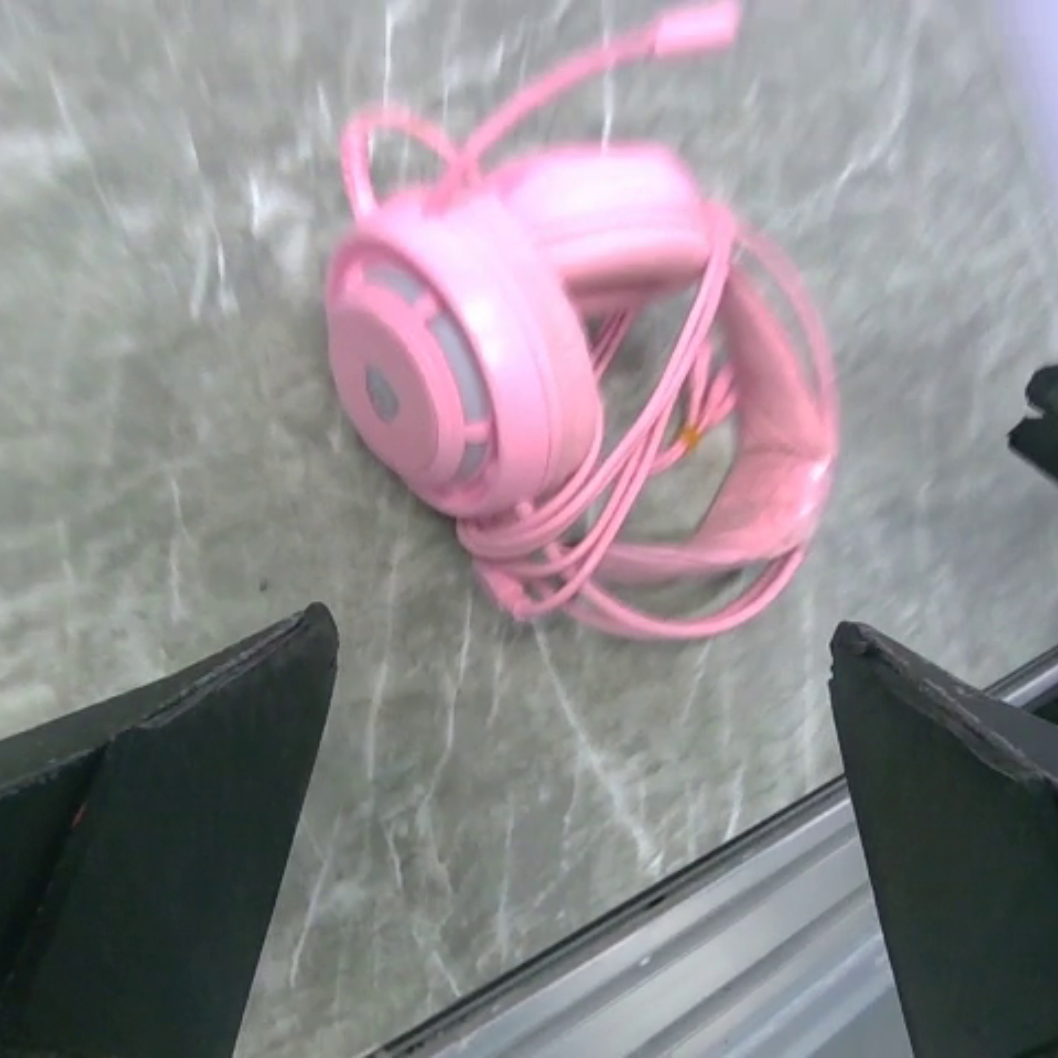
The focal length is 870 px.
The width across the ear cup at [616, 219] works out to 0.050 metres.
